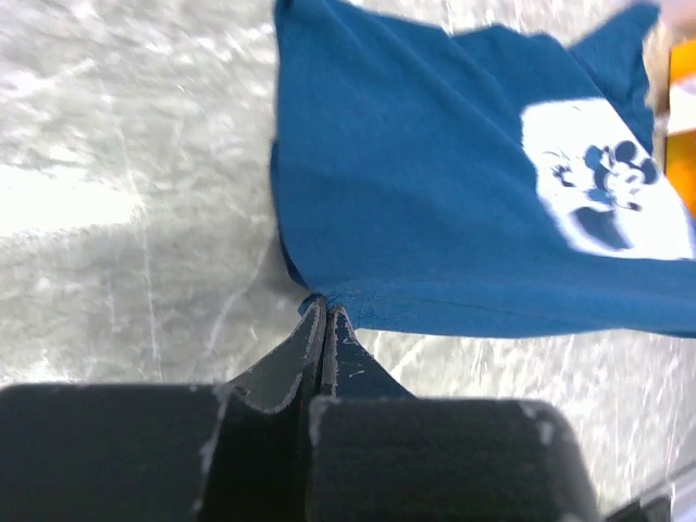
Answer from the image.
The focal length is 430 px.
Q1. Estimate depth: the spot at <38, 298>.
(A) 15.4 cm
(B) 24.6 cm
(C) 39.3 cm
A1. (B) 24.6 cm

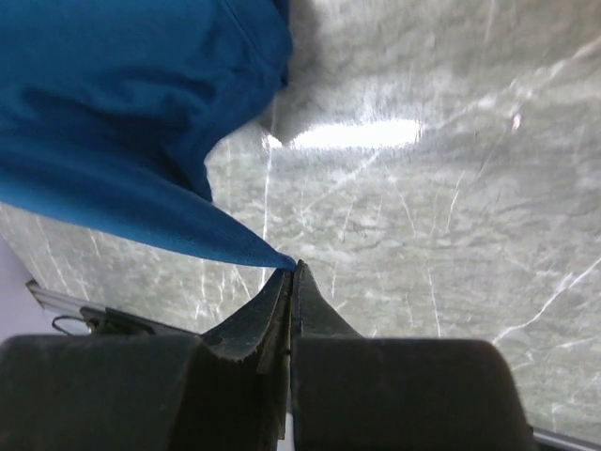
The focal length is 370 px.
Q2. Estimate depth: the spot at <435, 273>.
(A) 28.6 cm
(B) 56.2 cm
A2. (A) 28.6 cm

